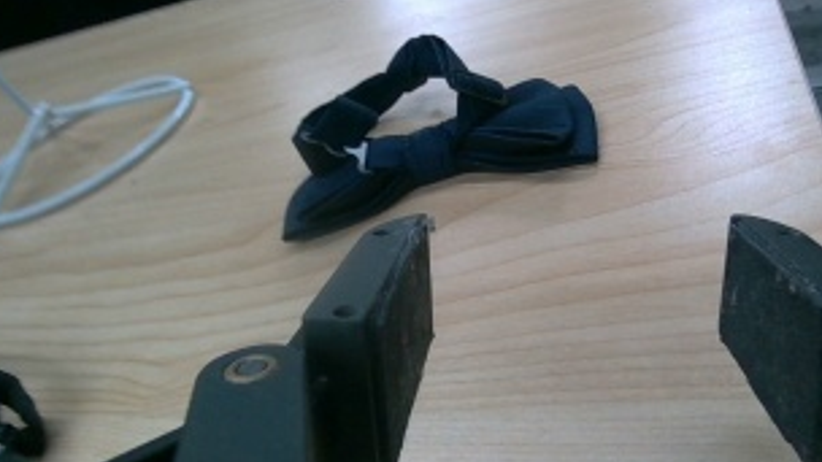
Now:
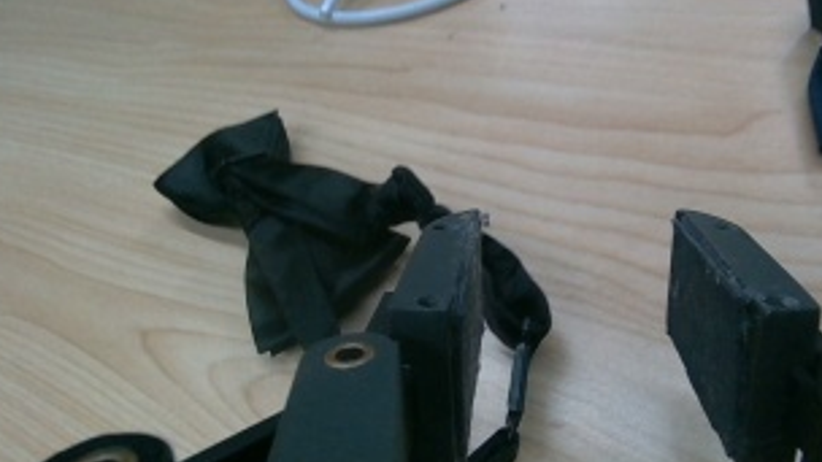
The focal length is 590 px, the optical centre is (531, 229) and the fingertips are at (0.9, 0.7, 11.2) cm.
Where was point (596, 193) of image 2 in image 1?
[140, 313]
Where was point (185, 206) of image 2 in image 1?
out of view
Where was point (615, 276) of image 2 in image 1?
[127, 374]
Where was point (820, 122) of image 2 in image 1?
[288, 221]
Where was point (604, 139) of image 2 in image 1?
[162, 269]
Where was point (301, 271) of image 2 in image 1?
out of view
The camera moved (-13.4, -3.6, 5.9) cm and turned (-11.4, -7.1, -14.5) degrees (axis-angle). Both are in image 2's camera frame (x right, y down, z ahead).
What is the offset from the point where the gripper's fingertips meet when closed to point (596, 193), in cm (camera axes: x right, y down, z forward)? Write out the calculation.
In image 1: (140, 313)
Lens distortion: small
Corrected for the turn = (140, 313) rotated by (11.4, 7.1, 14.5) degrees = (241, 109)
Disparity in x = 241 - 596 = -355 px
Pixels from centre = 241 - 531 = -290 px
Depth = (focal length × move right - pixels from centre × move ahead) / disparity = (590 × (-13.4) - (-290) × 5.9) / (-355) = (-7906 - (-1711)) / (-355) = -6195 / (-355) = 17.5 cm
Right of the camera = (x - centre x) × depth / focal length = (596 - 531) × 17.5 / 590 = 1.9 cm
Down from the camera = (y - centre y) × depth / focal length = (193 - 229) × 17.5 / 590 = -1.1 cm
Offset = (right, down, depth) - fingertips = (1.9, -1.1, 17.5) - (0.9, 0.7, 11.2) = (1.0, -1.8, 6.3) cm
Between the fingers? no
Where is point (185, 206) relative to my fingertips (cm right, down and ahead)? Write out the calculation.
In image 1: out of view, so can't triangulate
Estimated depth ≈ 19.6 cm
Right of the camera = (x - centre x) × depth / focal length = (185 - 531) × 19.6 / 590 = -11.5 cm
Down from the camera = (y - centre y) × depth / focal length = (206 - 229) × 19.6 / 590 = -0.8 cm
Offset = (right, down, depth) - fingertips = (-11.5, -0.8, 19.6) - (0.9, 0.7, 11.2) = (-12.4, -1.5, 8.4) cm
Between the fingers? no
